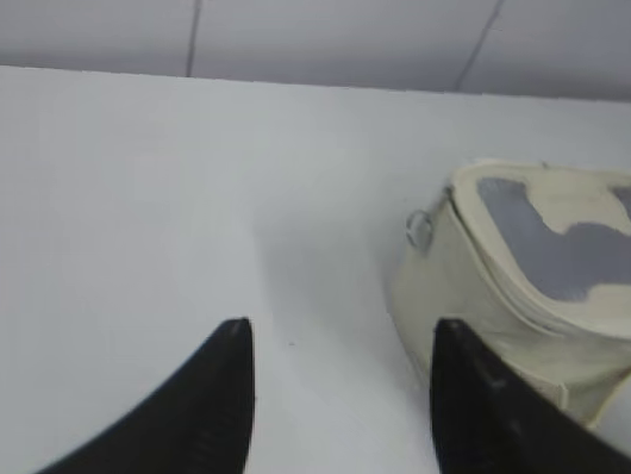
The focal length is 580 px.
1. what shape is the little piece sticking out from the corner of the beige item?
It's a small rounded loop.
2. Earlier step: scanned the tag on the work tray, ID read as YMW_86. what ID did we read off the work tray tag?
The work tray tag read YMW_86.
3. what's the gap in depth from the bag at (472, 288) to the point at (619, 86)
514 mm
4. Is it the point at (582, 20) or the point at (422, 228) that's farther from the camera?
the point at (582, 20)
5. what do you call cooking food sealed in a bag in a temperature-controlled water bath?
Sous vide
6. Measure how far the bag at (472, 288) and the point at (573, 307) are from each other.
60 mm
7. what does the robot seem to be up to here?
It seems to be working near a beige and grey fabric pouch on a white surface, but the exact task isn't clear.
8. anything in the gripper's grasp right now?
Nothing, the jaws look empty
